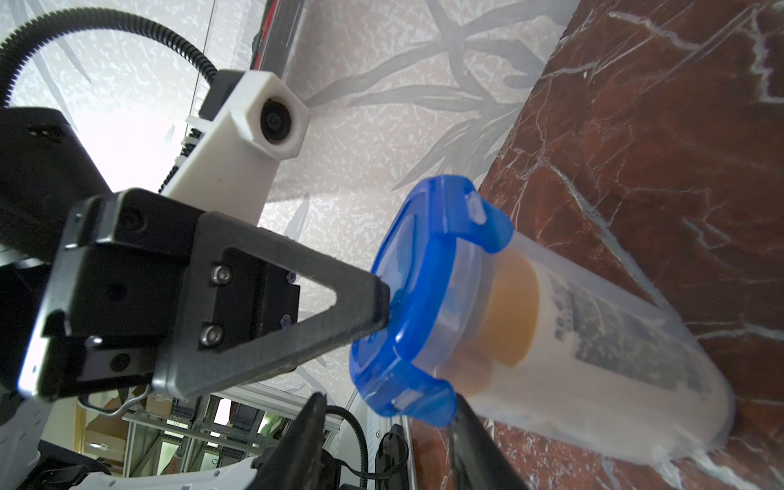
Horizontally, the lid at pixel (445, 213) is offset from the gripper to the right.
Aligning the fingers with the lid, as seen in the wrist camera, takes a vertical move of 2 inches up.
Moving straight along its axis, the tool tip reaches the level of the lid after 1 inch.
